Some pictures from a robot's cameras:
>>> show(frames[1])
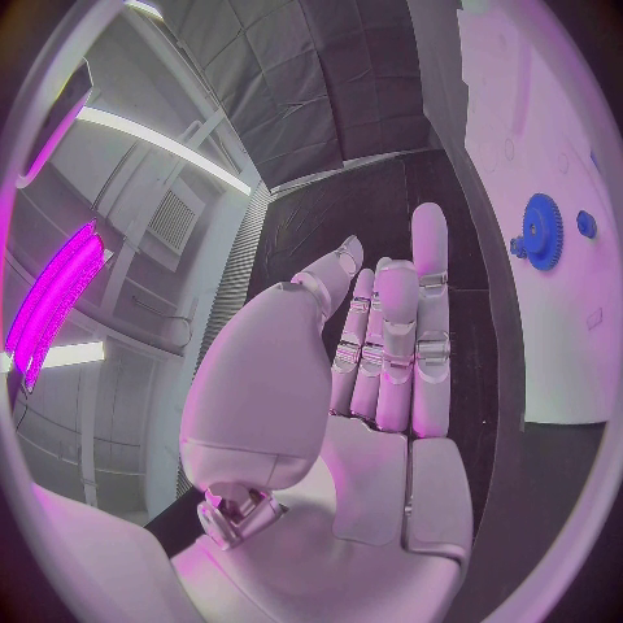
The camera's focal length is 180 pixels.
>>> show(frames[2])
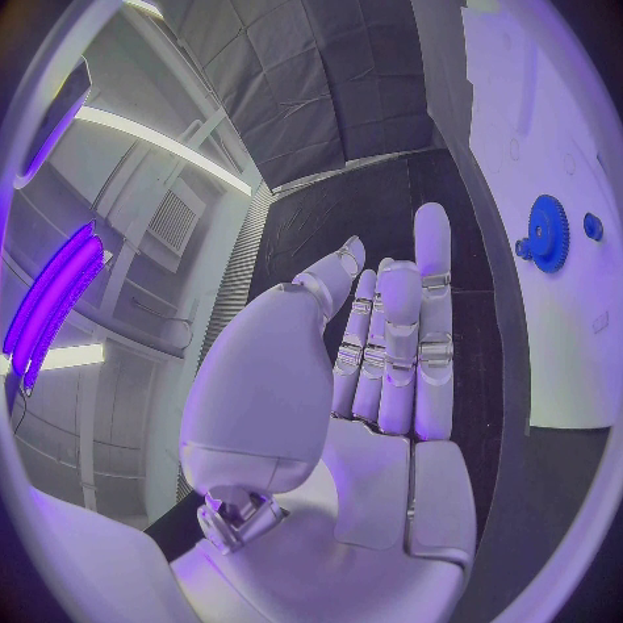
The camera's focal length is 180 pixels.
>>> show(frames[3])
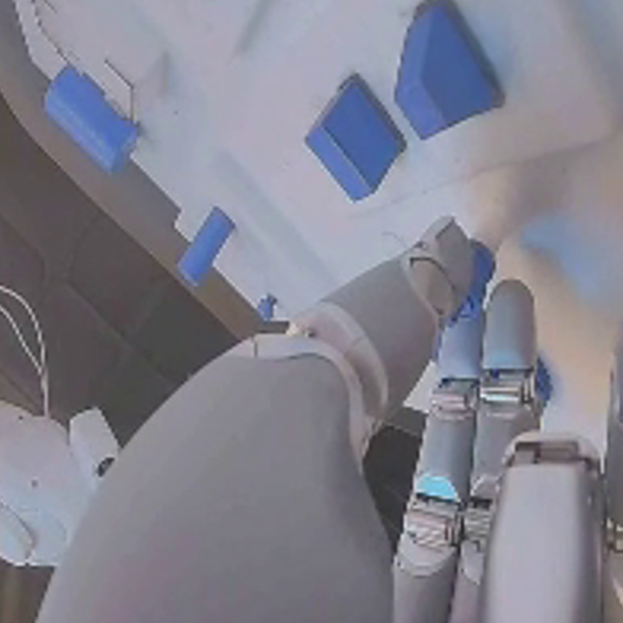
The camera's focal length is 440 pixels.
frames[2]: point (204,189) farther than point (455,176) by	932mm
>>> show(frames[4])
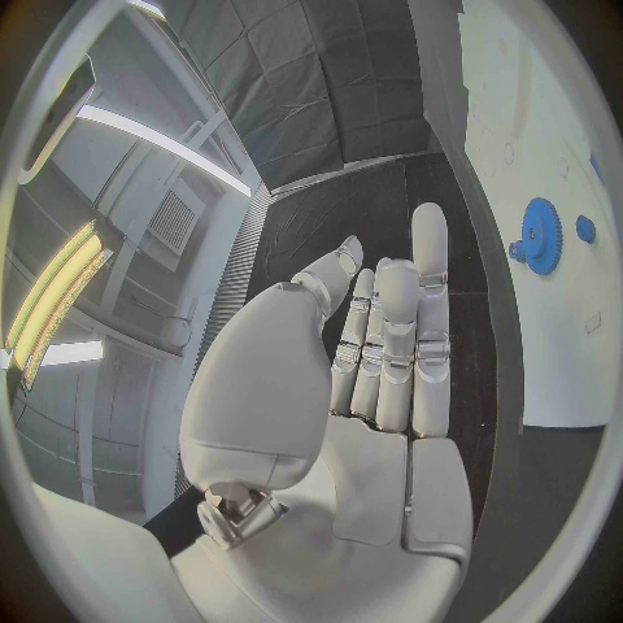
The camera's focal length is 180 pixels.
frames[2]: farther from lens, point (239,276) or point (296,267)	point (239,276)
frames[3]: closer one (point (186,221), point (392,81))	point (392,81)
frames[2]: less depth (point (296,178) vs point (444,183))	point (444,183)
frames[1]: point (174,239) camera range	1164mm
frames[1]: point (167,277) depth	1160mm
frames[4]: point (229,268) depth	1208mm
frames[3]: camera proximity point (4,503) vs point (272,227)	point (272,227)
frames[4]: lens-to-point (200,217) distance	1423mm
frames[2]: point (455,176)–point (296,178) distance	1031mm
